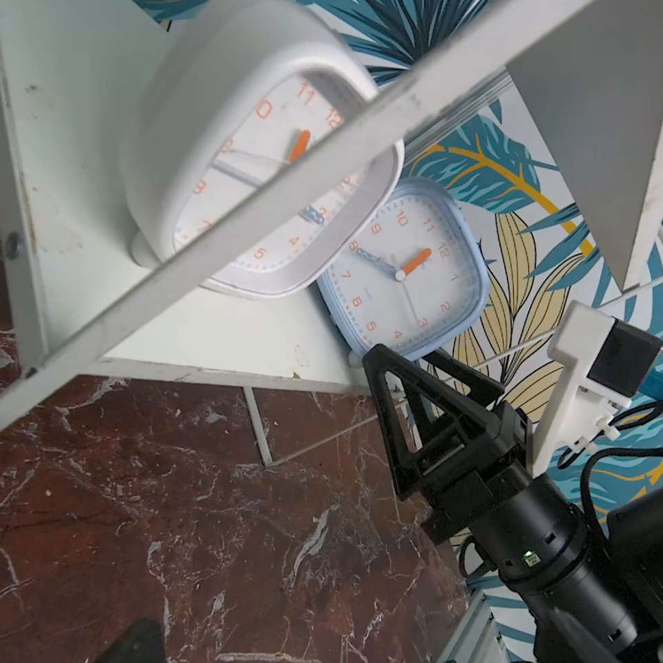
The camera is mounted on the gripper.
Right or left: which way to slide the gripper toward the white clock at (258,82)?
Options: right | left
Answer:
left
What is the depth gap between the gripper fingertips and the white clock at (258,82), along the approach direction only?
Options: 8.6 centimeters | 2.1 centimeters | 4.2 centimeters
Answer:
8.6 centimeters
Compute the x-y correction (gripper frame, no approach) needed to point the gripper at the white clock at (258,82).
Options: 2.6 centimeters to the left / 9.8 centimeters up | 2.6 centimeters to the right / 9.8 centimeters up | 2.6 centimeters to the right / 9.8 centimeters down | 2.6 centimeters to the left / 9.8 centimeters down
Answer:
2.6 centimeters to the left / 9.8 centimeters up
